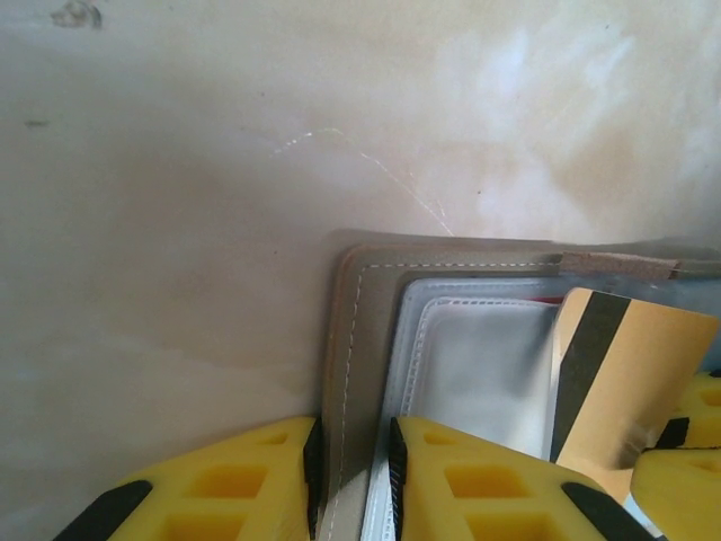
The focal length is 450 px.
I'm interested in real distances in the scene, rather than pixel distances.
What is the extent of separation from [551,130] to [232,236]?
0.07 m

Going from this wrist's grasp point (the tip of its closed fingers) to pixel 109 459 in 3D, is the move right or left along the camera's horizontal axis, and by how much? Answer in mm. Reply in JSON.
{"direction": "left", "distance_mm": 42}

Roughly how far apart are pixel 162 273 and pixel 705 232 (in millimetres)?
156

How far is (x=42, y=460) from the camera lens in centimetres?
6.9

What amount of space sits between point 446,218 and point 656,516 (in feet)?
0.31

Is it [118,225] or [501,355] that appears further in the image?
[501,355]

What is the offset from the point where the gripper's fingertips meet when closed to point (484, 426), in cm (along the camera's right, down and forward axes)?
(3.1, 0.3, 1.3)

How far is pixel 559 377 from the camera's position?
111 mm

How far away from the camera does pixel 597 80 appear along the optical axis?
0.312ft

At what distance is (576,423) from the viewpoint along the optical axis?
0.11m

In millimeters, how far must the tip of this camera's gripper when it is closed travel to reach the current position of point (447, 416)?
22

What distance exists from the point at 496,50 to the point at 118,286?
0.251 ft

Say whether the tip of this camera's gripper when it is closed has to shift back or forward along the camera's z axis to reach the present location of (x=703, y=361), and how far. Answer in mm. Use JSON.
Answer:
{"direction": "forward", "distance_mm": 47}

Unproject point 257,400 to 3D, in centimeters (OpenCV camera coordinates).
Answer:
(-1.8, 2.4, 8.3)

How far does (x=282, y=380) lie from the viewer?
84 mm

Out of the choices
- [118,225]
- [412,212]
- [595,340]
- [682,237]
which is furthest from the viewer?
[682,237]

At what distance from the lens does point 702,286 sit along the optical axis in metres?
0.13

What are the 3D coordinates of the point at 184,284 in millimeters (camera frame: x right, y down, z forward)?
(-27, 2, 70)

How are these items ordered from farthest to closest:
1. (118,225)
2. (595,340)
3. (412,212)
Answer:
(595,340) > (412,212) > (118,225)

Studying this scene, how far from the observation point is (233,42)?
0.202 ft

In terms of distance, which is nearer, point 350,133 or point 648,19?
point 350,133

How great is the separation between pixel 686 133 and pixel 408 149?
0.09 m

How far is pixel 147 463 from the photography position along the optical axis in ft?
0.25

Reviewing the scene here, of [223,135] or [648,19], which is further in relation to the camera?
[648,19]

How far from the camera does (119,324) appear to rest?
0.07 m

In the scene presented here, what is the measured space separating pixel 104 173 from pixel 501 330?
83 mm

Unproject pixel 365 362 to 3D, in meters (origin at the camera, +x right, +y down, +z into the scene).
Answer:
(0.002, 0.017, 0.085)
